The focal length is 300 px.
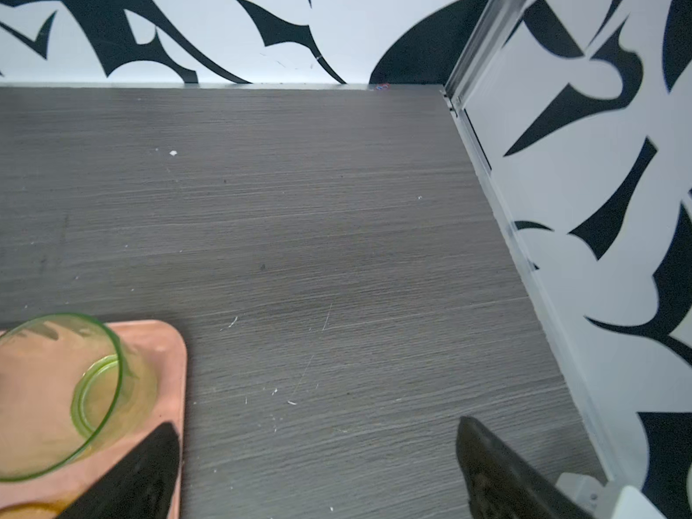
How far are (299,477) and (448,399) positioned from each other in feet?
0.50

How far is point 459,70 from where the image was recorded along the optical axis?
49.7 cm

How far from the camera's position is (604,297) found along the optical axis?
0.35 meters

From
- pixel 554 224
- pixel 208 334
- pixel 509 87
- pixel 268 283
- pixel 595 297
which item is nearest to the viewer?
pixel 208 334

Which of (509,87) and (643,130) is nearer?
(643,130)

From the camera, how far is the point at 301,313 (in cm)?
29.4

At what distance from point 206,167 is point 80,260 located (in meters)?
0.16

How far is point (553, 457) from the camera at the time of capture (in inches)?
11.36

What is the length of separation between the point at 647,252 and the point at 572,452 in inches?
7.65

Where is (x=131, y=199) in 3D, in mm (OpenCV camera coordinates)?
(-237, -62, 305)

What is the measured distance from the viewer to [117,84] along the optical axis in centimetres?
37.7

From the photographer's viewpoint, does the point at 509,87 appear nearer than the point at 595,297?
No

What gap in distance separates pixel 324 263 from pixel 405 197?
0.14 m

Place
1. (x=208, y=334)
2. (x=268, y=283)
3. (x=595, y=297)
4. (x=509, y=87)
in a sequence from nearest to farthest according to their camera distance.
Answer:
1. (x=208, y=334)
2. (x=268, y=283)
3. (x=595, y=297)
4. (x=509, y=87)

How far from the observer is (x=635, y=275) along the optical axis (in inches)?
12.71

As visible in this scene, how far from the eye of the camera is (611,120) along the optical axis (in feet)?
1.09

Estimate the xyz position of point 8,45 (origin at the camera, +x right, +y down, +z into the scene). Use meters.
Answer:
(-0.413, -0.247, 0.326)

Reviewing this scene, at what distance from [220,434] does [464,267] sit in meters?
0.30

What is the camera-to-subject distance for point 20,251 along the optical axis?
0.852 feet

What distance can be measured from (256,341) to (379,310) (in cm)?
12.9

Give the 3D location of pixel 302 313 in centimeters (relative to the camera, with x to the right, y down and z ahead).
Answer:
(-4.6, 5.2, 29.4)

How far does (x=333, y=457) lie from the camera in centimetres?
25.0

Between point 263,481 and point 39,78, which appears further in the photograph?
point 39,78
